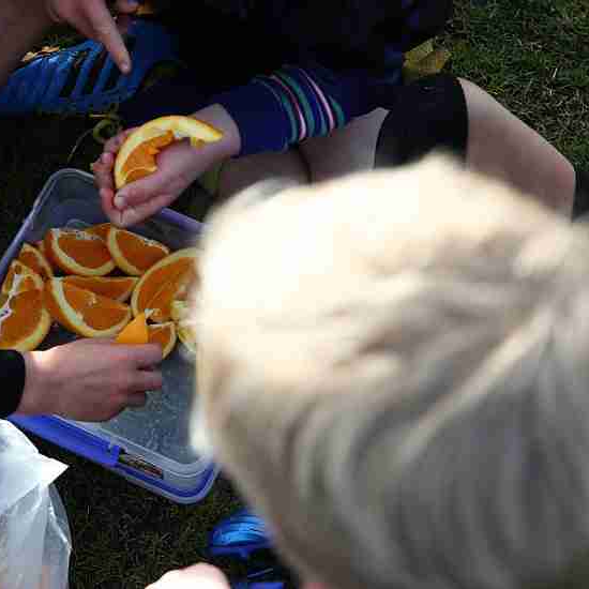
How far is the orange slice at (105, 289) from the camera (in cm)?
264.3
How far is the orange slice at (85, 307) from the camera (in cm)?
257.8
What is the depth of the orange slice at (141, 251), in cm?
266.2
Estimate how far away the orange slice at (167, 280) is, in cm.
259.0
